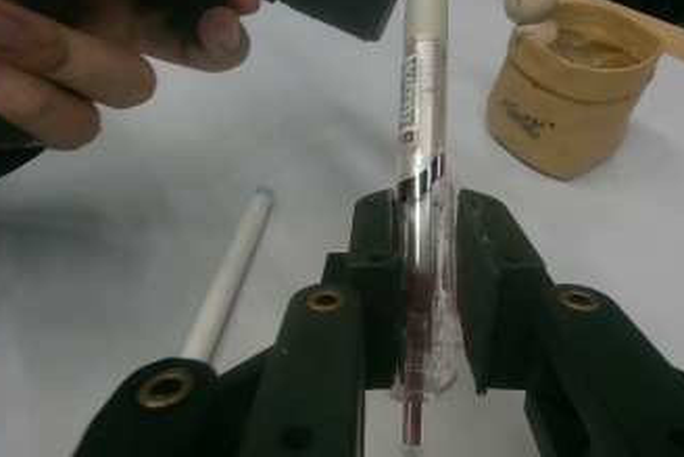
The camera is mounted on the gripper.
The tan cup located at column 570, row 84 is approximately 73 mm in width.
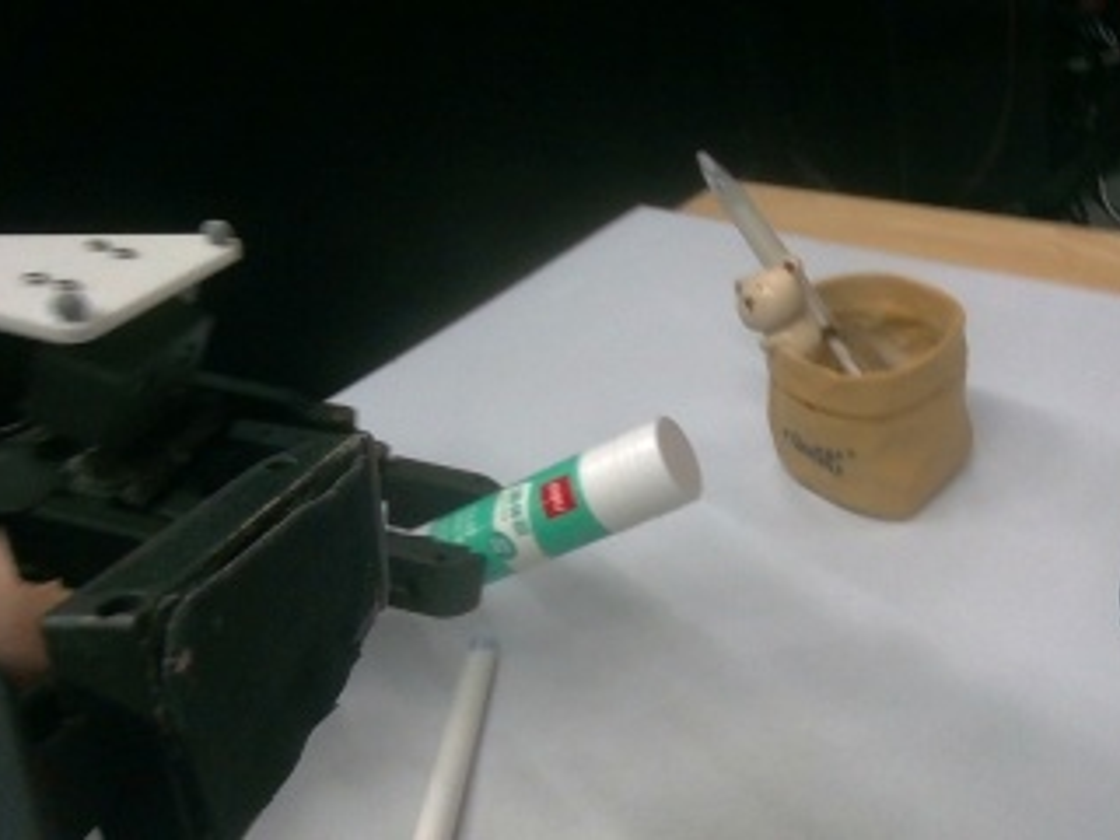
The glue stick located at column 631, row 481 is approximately 22 mm in width.
